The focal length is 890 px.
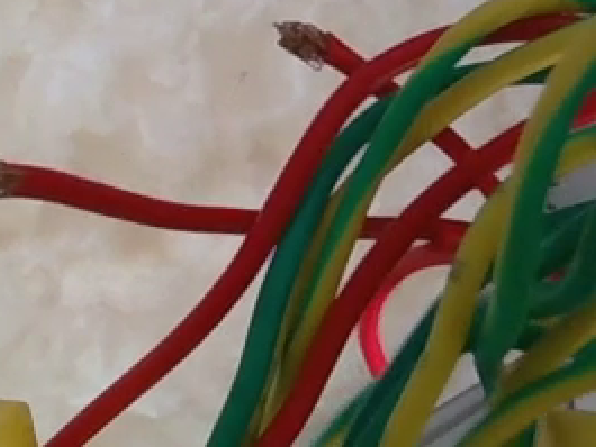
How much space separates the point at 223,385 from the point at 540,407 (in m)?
0.31

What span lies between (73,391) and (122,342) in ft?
0.08

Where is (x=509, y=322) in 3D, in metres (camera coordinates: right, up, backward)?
(0.020, -0.009, -0.084)

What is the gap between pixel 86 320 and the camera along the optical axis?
0.32 metres

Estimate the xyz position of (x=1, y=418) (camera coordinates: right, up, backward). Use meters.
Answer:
(-0.029, -0.019, -0.087)

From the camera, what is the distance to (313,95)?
0.39 m

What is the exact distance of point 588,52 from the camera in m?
0.08

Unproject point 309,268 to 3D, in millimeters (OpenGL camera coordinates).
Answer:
(1, -5, -100)

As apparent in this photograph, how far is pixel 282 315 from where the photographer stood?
0.329 ft

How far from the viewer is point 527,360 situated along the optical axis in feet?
0.28

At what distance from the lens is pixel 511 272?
0.08 m

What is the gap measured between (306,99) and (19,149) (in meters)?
0.14

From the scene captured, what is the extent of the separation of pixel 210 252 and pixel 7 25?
0.13 meters

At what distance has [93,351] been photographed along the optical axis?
329mm

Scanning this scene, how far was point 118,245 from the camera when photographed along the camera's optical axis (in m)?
0.33

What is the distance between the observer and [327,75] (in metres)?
0.39
